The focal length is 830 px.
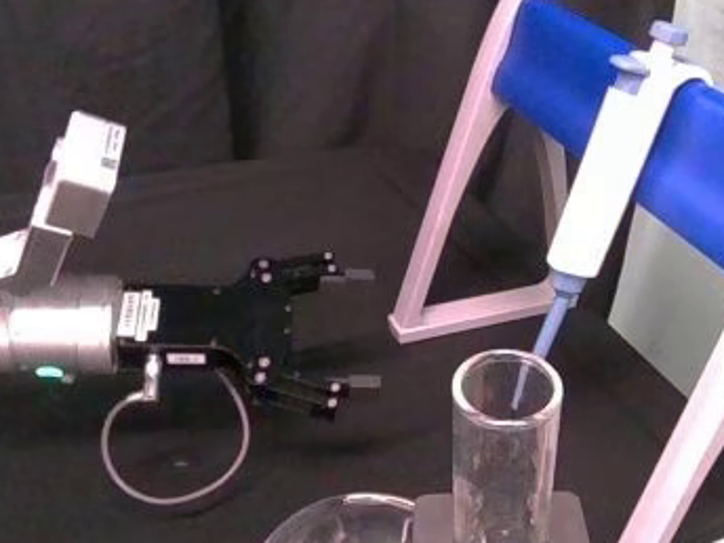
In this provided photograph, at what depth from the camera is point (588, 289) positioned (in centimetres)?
103.0

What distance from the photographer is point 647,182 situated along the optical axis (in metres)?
0.421

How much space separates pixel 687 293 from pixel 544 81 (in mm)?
581

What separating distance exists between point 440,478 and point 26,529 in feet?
0.825

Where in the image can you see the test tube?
[499,483]

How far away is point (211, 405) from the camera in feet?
1.932

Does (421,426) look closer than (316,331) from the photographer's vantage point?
Yes

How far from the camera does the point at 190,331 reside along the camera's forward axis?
0.478 metres

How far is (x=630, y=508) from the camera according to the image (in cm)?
52.4

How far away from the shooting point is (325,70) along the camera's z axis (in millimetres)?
891

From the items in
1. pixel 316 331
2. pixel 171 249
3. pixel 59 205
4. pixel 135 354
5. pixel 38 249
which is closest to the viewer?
pixel 59 205

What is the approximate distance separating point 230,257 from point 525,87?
0.338m

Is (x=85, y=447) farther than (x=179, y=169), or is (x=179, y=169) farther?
(x=179, y=169)

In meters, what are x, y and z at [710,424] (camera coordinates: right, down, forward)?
(0.161, 0.071, 0.372)

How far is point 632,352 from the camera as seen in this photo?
649 mm

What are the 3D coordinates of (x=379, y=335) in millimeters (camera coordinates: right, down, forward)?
(15, 51, 662)

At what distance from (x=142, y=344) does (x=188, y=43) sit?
0.435 m

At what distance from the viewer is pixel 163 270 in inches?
29.04
